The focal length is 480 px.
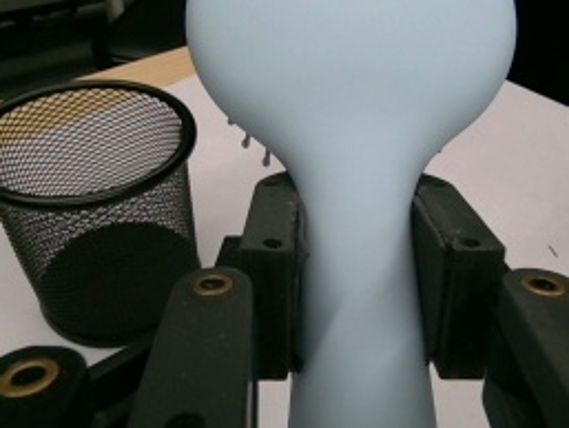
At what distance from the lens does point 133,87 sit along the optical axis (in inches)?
9.17

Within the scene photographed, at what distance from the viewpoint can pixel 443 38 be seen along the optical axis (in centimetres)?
9.1

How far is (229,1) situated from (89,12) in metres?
2.293

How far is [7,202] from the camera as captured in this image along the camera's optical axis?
17.5 cm

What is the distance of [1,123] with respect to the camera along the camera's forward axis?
211 millimetres

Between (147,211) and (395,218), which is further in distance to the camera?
(147,211)

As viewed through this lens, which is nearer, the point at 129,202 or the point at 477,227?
the point at 477,227

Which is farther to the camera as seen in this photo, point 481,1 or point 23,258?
point 23,258

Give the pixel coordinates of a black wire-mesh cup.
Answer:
(85, 202)

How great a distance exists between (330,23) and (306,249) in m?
0.044

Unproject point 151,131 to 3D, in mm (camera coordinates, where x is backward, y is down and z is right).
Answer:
(-231, -39, -62)

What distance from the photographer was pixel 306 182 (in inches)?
4.03

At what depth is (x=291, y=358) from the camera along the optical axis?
0.291 ft

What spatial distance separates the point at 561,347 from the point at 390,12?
66 millimetres

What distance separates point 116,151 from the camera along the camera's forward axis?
236 mm

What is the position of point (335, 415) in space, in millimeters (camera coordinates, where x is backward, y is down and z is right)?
(-85, 36, 9)

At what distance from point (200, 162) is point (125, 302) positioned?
14.9cm

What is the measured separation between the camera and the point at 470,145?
0.388m
